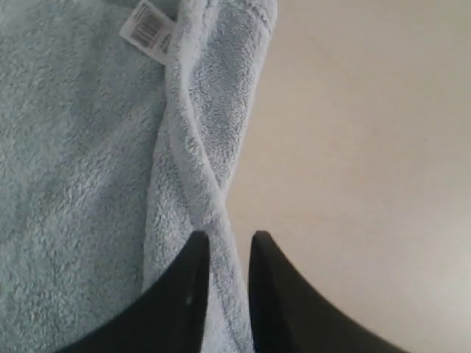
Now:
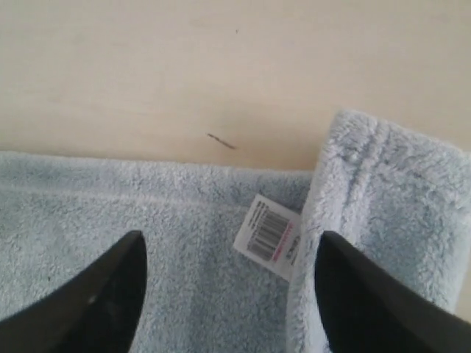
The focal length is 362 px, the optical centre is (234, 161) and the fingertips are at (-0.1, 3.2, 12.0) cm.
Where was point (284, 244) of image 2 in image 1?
[158, 38]
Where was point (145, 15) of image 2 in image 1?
out of view
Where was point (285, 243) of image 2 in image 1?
[159, 37]
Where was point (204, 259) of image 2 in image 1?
[93, 38]
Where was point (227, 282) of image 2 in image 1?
[112, 57]
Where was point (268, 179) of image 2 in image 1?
out of view
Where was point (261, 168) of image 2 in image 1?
out of view
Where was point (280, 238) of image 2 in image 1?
[156, 33]
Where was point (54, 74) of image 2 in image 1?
out of view
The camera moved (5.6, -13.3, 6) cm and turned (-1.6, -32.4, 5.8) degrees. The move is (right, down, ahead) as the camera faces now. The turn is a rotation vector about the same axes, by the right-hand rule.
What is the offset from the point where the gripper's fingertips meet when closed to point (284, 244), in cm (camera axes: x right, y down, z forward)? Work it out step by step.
In image 1: (158, 38)
Lens distortion: small
Corrected for the turn = (158, 38) rotated by (1.6, 32.4, -5.8) degrees = (356, 20)
Disparity in y = 20 − 244 = -224 px
Pixels from centre = 20 − 161 = -141 px
Depth = (focal length × move down − pixels from centre × move ahead) / disparity = (362 × (-13.3) − (-141) × 6) / (-224) = (-4814.6 − (-846)) / (-224) = -3968.6 / (-224) = 17.7 cm
Right of the camera = (x − centre x) × depth / focal length = (284 − 234) × 17.7 / 362 = 2.4 cm
Down from the camera = (y − centre y) × depth / focal length = (244 − 161) × 17.7 / 362 = 4.1 cm
From the fingertips = (right, down, depth) − fingertips = (2.4, 4.1, 17.7) − (-0.1, 3.2, 12.0) = (2.5, 0.9, 5.7) cm
Between the fingers? no
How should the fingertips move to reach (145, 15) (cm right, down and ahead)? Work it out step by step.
In image 1: out of view, so can't triangulate
Estimated depth ≈ 21.2 cm
Right of the camera = (x − centre x) × depth / focal length = (145 − 234) × 21.2 / 362 = -5.2 cm
Down from the camera = (y − centre y) × depth / focal length = (15 − 161) × 21.2 / 362 = -8.6 cm
From the fingertips = (right, down, depth) − fingertips = (-5.2, -8.6, 21.2) − (-0.1, 3.2, 12.0) = (-5.1, -11.8, 9.2) cm
Between the fingers? no
